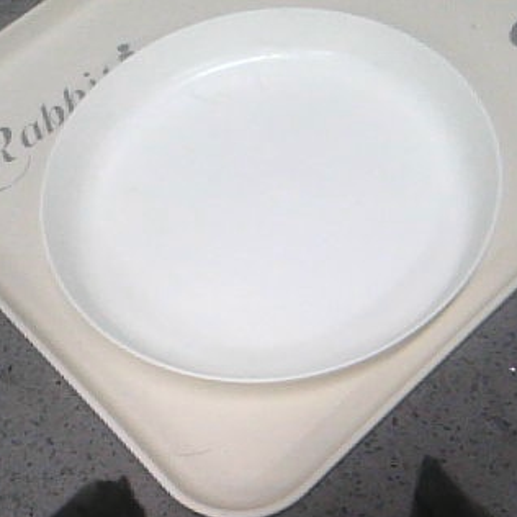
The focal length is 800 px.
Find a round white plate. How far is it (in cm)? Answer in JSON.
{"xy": [270, 195], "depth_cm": 34.0}
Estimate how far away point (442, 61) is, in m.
0.34
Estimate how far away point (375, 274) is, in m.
0.32
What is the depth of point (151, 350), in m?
0.31
